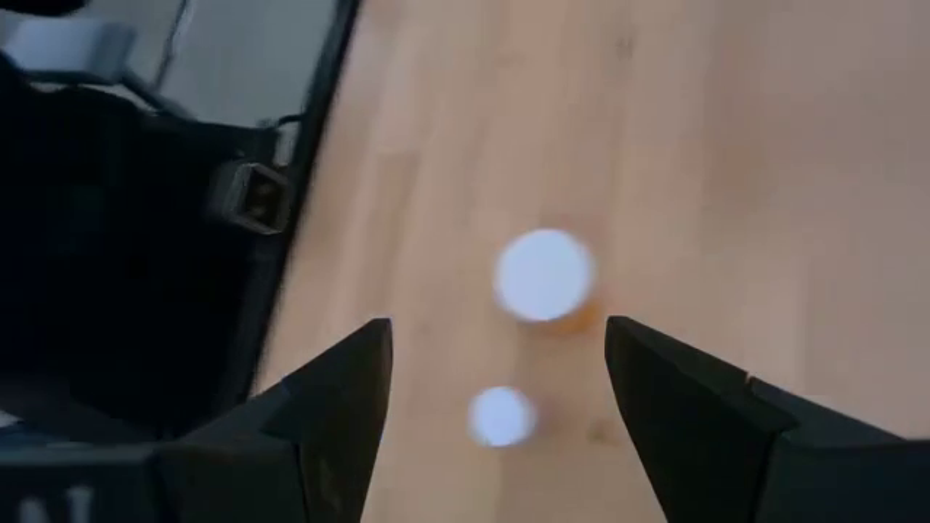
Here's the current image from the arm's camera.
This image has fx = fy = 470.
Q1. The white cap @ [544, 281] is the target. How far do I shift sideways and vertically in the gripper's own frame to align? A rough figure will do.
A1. Move 3 cm to the right and 3 cm down.

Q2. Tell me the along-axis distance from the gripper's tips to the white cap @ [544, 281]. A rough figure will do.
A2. 10 cm ahead.

